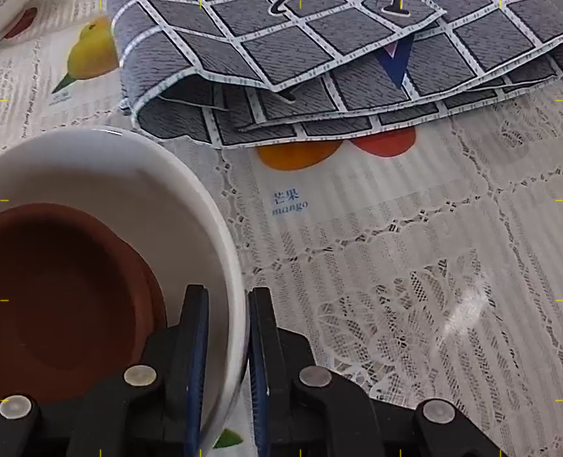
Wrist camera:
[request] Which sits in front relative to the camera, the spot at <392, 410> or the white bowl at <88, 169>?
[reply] spot at <392, 410>
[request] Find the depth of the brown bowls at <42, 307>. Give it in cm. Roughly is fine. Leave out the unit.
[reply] 11
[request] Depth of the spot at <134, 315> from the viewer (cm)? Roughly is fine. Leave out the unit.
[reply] 11
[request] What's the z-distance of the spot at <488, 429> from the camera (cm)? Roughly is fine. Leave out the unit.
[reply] 14
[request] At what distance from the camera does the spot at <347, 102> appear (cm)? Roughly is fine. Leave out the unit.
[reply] 19
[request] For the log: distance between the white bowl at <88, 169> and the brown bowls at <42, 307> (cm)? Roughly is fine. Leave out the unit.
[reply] 5
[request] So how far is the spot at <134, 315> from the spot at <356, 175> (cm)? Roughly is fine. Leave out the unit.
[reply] 12
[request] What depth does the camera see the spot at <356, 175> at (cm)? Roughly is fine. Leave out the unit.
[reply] 19
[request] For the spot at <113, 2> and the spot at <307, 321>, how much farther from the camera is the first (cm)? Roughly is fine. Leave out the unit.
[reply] 3
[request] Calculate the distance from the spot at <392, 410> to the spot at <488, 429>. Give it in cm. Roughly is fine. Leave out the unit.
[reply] 10
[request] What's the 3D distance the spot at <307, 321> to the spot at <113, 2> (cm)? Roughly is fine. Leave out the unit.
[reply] 21
